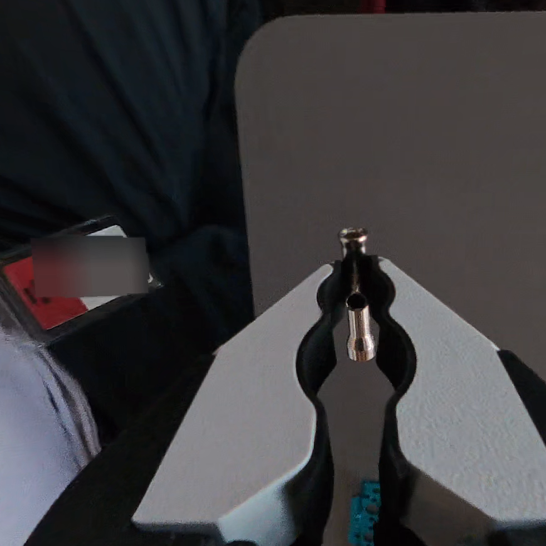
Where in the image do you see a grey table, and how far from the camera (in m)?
(522, 142), 0.157 m

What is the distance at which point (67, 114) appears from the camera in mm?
382

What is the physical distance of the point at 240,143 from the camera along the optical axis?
0.633 feet

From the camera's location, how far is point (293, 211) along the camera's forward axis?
0.638 ft

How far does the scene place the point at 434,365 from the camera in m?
0.086

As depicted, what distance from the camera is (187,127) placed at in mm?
429

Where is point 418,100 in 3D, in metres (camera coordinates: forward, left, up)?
(0.165, -0.056, 0.064)

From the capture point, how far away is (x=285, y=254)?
0.662 ft

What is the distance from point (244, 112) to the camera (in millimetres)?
187

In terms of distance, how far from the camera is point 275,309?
0.368 feet
